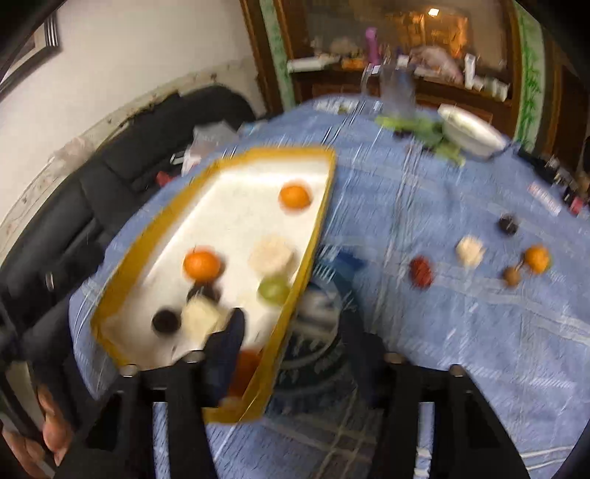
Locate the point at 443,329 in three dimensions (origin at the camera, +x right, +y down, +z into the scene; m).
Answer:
(0.115, 0.057, 0.137)

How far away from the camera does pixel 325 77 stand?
927 mm

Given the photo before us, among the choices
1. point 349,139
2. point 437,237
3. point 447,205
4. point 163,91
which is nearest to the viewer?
point 437,237

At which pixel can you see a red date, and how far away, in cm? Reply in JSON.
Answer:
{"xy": [421, 272], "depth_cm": 16.0}

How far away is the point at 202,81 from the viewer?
40.48 inches

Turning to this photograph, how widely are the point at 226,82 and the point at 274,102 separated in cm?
37.7

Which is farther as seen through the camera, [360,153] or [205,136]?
[205,136]

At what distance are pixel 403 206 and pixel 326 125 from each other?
288mm

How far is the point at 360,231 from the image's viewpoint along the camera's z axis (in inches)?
8.40

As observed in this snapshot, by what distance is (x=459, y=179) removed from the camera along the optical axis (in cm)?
24.3

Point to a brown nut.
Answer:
(511, 276)

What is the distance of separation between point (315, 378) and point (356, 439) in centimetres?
5.2

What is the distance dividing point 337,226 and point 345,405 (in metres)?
0.164

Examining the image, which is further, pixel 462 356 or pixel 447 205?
pixel 447 205

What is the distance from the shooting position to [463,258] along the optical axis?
16.6cm

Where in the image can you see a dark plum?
(508, 224)

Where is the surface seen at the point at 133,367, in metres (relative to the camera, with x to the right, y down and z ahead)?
(-0.060, 0.043, 0.063)

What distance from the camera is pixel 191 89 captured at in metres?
1.003

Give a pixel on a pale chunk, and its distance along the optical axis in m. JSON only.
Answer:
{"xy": [469, 251], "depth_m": 0.162}

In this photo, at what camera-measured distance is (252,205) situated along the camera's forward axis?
0.885ft

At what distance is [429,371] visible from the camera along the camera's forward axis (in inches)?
2.64
